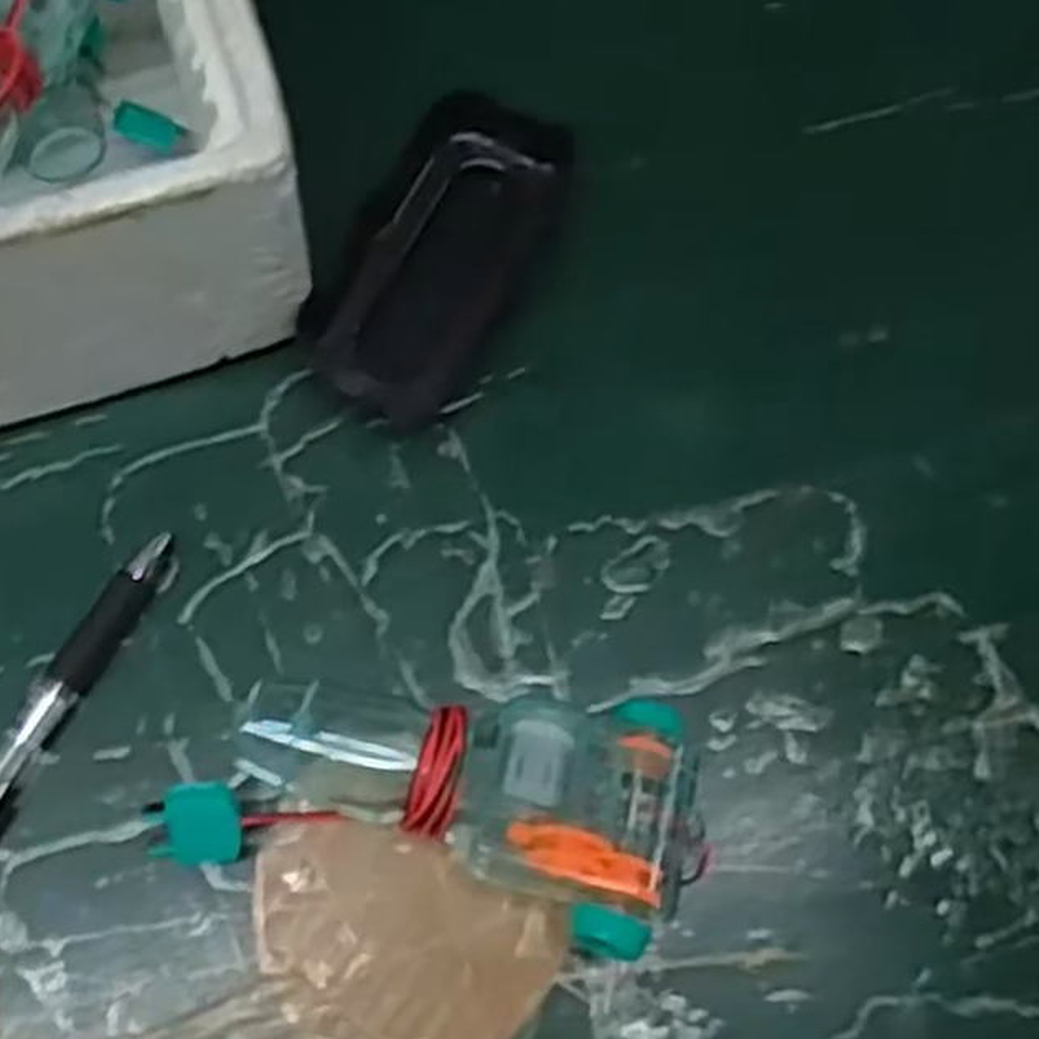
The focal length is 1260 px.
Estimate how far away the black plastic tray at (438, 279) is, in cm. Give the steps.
Endpoints: (523, 112), (350, 400)
Actual span ≈ 10.8 cm
Span in pixels = √((523 − 350)² + (400 − 112)²) = 336 px
Depth = focal length × actual span / span in pixels = 1260 × 10.8 / 336 = 40.5 cm
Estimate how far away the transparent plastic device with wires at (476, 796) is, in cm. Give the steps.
Endpoints: (166, 792), (677, 910)
Actual span ≈ 14.3 cm
Span in pixels = √((677 − 166)² + (910 − 792)²) = 524 px
Depth = focal length × actual span / span in pixels = 1260 × 14.3 / 524 = 34.4 cm
